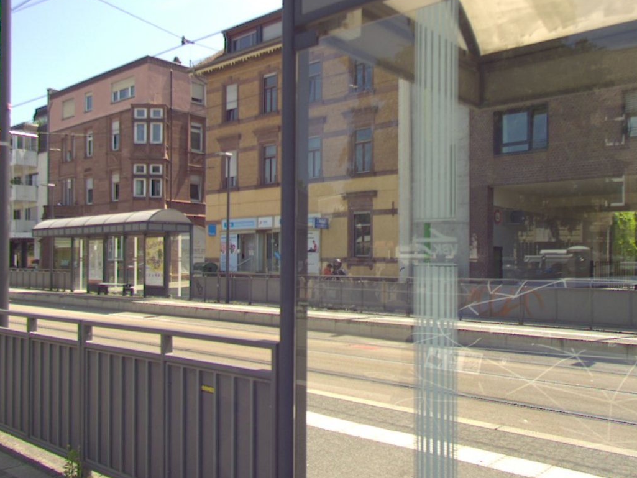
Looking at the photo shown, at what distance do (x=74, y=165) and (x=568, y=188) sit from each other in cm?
3517

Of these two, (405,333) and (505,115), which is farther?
(505,115)

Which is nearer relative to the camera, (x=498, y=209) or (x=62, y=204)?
(x=498, y=209)

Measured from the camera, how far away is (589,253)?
34043 mm

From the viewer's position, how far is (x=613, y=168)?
2135 cm

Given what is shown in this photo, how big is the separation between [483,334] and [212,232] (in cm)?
2526

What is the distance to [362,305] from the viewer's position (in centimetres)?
1615

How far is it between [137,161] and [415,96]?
3950 cm

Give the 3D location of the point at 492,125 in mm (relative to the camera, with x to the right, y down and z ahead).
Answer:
(6719, -4281, 24303)

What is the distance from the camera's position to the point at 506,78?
3.86 m

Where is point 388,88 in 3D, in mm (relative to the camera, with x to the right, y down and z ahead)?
(247, -522, 2228)

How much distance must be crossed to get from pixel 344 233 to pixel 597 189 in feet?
35.3

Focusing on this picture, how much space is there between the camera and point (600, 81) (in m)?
3.50

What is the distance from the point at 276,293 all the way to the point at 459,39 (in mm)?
16300

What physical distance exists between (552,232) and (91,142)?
32.2m

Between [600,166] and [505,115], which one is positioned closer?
[600,166]

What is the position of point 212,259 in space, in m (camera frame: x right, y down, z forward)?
(-6.11, 1.15, 35.25)

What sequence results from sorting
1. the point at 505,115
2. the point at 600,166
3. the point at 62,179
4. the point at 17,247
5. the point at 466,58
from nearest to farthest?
the point at 466,58 < the point at 600,166 < the point at 505,115 < the point at 62,179 < the point at 17,247

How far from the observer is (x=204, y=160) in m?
43.1

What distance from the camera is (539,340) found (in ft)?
35.8

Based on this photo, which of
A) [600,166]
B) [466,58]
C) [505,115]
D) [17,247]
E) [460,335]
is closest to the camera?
[466,58]

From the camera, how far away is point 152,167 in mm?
39813

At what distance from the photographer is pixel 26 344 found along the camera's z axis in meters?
9.28
